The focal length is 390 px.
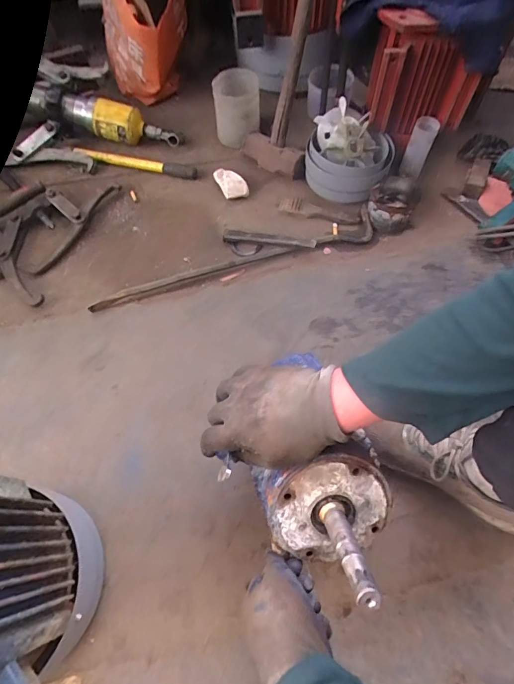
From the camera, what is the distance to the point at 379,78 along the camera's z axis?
2.513ft

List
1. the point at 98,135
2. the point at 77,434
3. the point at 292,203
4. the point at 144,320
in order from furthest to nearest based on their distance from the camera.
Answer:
the point at 98,135 > the point at 292,203 > the point at 144,320 > the point at 77,434

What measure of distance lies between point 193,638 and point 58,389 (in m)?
0.47

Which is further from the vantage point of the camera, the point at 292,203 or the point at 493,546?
the point at 292,203

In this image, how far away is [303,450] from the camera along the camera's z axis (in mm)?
386

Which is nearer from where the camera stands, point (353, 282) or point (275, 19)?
point (353, 282)

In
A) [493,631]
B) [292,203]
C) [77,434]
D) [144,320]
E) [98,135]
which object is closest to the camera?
[493,631]

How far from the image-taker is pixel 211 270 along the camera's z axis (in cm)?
82.7

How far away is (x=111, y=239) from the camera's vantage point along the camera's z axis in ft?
2.97

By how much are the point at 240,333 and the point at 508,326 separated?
0.49 meters

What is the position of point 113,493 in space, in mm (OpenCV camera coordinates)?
(-241, 253, 651)

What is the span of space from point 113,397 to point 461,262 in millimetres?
756

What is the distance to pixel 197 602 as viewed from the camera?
1.878 feet

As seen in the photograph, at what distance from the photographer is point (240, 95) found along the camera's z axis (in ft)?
3.11

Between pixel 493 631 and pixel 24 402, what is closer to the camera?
pixel 493 631

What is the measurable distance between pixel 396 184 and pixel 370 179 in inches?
2.61

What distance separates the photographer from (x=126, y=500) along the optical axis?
2.122 ft

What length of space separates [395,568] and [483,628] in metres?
0.13

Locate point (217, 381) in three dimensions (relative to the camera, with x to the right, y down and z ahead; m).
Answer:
(-0.071, 0.072, 0.710)

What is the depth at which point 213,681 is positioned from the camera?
52.8 cm

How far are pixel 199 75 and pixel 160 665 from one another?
1385 millimetres

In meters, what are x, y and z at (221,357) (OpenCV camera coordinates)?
(-0.067, 0.029, 0.734)

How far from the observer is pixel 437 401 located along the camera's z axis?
0.35 metres
